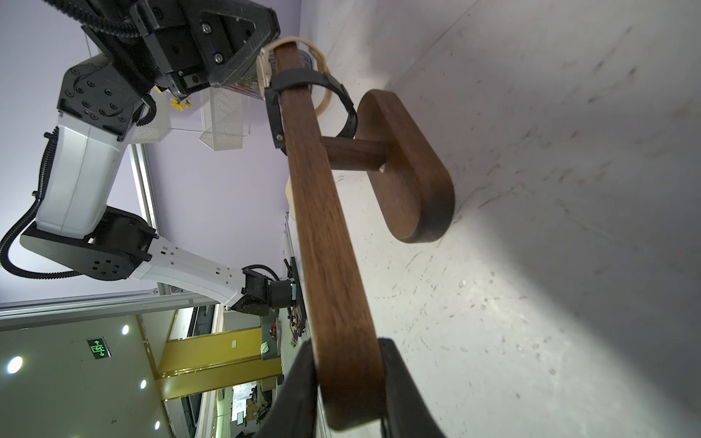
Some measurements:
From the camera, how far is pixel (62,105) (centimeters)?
25.8
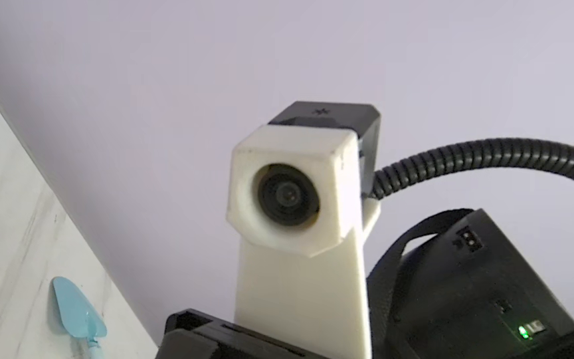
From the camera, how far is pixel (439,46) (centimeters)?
60.6
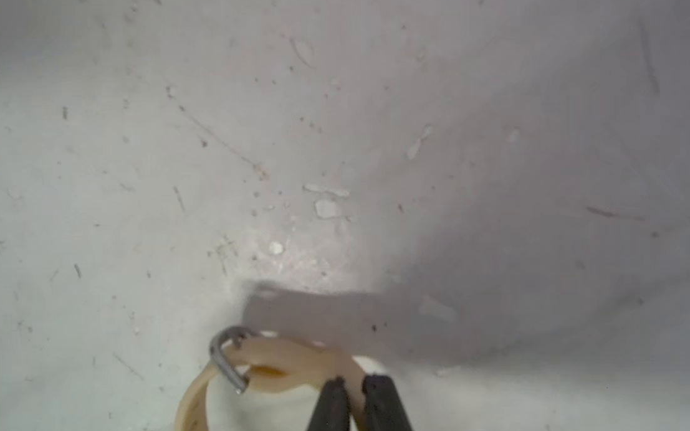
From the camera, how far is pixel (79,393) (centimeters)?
15.2
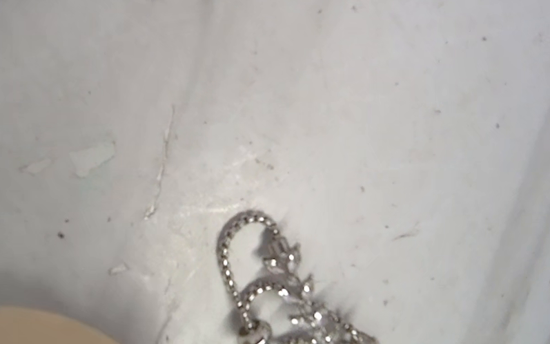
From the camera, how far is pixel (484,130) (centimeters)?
14.9
